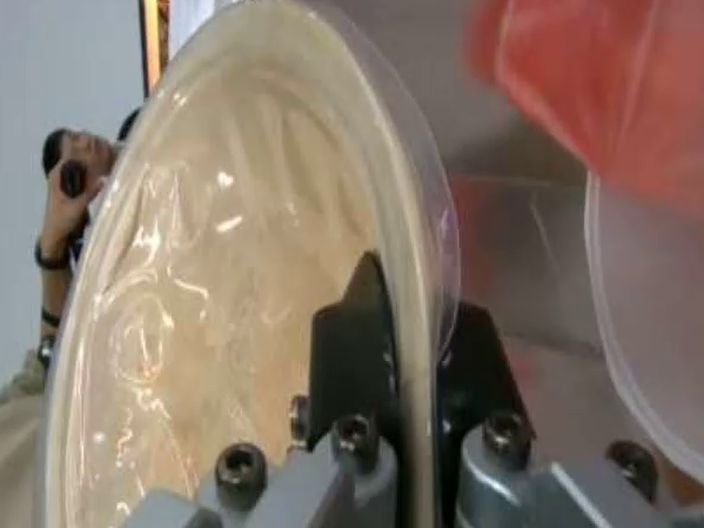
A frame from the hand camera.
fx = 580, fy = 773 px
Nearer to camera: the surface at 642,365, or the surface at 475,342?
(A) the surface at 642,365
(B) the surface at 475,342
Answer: B
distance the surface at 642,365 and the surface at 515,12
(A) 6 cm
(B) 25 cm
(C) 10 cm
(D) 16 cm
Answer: D
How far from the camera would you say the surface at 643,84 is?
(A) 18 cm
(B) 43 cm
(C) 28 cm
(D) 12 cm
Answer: C
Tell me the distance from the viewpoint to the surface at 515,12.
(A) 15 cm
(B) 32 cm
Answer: B
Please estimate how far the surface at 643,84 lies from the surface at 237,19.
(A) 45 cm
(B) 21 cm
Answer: B
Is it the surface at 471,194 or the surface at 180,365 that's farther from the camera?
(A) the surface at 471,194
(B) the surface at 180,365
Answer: A
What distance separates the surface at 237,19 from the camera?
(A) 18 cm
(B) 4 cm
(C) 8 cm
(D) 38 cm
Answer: A
